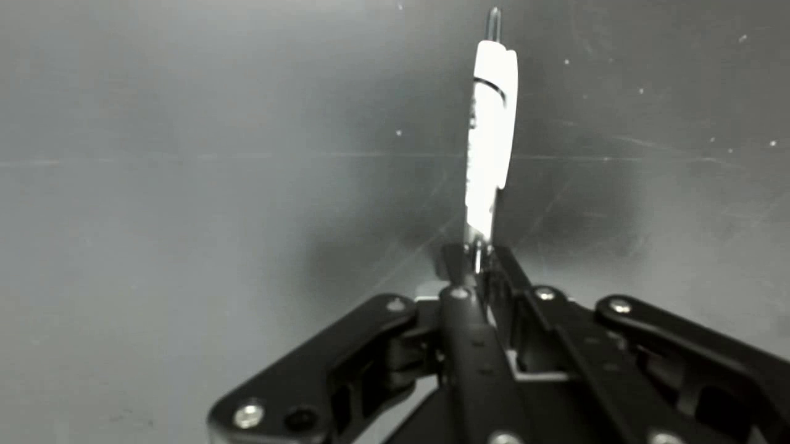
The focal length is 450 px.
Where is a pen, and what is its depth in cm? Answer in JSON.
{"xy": [487, 129], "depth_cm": 15.0}
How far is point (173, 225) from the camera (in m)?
0.181
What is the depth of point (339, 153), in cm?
17.3
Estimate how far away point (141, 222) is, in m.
0.182
